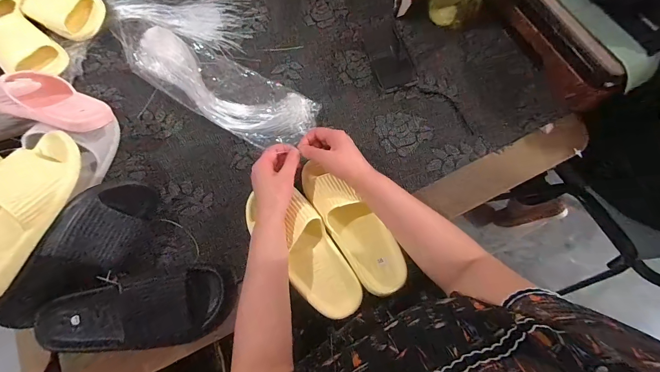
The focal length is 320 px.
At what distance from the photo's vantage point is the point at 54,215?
456mm

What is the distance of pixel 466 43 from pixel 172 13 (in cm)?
63.0

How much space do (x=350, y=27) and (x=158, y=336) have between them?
0.679 metres

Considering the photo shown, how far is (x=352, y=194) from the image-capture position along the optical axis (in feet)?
1.693

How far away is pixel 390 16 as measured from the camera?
2.246 ft

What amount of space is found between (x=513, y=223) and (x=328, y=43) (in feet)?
2.944

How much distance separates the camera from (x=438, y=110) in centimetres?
61.7

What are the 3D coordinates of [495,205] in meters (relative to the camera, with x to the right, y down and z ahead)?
(0.600, 0.072, 1.168)

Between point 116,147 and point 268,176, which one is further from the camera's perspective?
point 116,147

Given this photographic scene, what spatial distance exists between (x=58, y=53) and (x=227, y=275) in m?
0.586

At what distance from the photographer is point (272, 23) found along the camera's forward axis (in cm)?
69.6

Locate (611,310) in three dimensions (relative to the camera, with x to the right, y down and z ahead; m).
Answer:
(0.995, 0.438, 1.139)

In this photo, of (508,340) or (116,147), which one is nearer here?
(508,340)

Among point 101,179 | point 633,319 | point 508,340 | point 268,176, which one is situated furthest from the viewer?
point 633,319

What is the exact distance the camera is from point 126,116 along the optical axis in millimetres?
628

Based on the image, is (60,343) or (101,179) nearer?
(60,343)

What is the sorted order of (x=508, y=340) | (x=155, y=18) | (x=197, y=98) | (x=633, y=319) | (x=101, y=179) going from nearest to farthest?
(x=508, y=340) → (x=101, y=179) → (x=197, y=98) → (x=155, y=18) → (x=633, y=319)

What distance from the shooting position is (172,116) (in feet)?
2.056

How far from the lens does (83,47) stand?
68.1 cm

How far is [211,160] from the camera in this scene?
1.959 ft

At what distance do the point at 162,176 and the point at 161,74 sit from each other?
21.6 cm

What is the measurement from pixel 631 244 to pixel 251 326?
2.710 ft

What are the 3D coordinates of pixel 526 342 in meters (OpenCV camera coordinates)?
(0.158, 0.126, 0.260)
